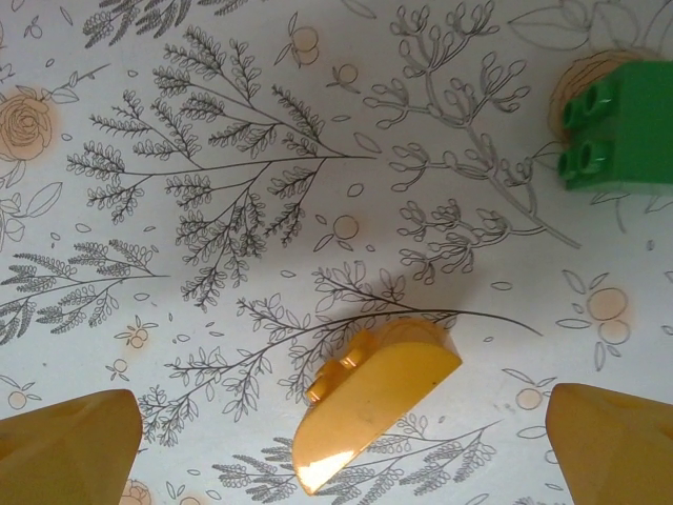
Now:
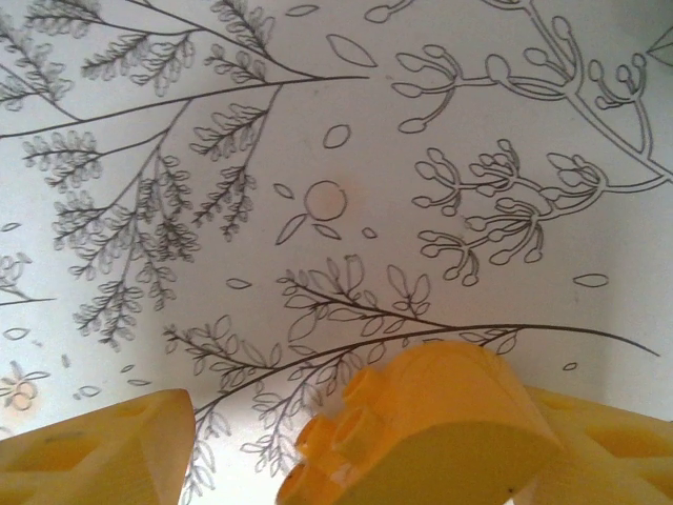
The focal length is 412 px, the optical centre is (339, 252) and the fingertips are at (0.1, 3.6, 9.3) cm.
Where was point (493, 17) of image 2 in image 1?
[448, 131]
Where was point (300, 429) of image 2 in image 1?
[317, 371]
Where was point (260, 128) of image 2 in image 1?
[310, 182]
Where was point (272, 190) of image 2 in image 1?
[314, 219]
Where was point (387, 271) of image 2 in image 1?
[379, 272]
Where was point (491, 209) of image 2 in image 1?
[443, 239]
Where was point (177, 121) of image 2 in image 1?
[261, 174]
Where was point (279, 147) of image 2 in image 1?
[320, 194]
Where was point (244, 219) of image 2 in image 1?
[295, 234]
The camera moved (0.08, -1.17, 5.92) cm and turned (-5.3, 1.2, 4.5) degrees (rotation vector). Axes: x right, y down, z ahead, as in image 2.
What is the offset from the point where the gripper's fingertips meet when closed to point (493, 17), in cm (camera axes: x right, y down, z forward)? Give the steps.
In image 1: (448, 131)
Lens distortion: small
Corrected for the turn = (448, 131) rotated by (5.3, -1.2, -4.5) degrees = (431, 81)
Shift in y = 81 − 17 = 64 px
Pixels from centre = 81 − 252 = -171 px
Depth = (focal length × move down − pixels from centre × move ahead) / shift = (412 × (-1.17) − (-171) × 5.92) / 64 = (-482.04 − (-1012.32)) / 64 = 530.28 / 64 = 8.3 cm
Right of the camera = (x − centre x) × depth / focal length = (493 − 339) × 8.3 / 412 = 3.1 cm
Down from the camera = (y − centre y) × depth / focal length = (17 − 252) × 8.3 / 412 = -4.7 cm
From the fingertips = (right, down, depth) − fingertips = (3.1, -4.7, 8.3) − (0.1, 3.6, 9.3) = (3.0, -8.3, -1.0) cm
If I closed now, would that point be between the fingertips? no
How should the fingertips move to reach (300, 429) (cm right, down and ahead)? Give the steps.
In image 1: (317, 371)
Lens distortion: small
Corrected for the turn = (317, 371) rotated by (5.3, -1.2, -4.5) degrees = (317, 332)
Shift in y = 332 − 429 = -97 px
Pixels from centre = 332 − 252 = 80 px
Depth = (focal length × move down − pixels from centre × move ahead) / shift = (412 × (-1.17) − 80 × 5.92) / (-97) = (-482.04 − 473.6) / (-97) = -955.64 / (-97) = 9.9 cm
Right of the camera = (x − centre x) × depth / focal length = (300 − 339) × 9.9 / 412 = -0.9 cm
Down from the camera = (y − centre y) × depth / focal length = (429 − 252) × 9.9 / 412 = 4.3 cm
From the fingertips = (right, down, depth) − fingertips = (-0.9, 4.3, 9.9) − (0.1, 3.6, 9.3) = (-1.0, 0.7, 0.6) cm
If I closed now, would that point be between the fingertips? yes
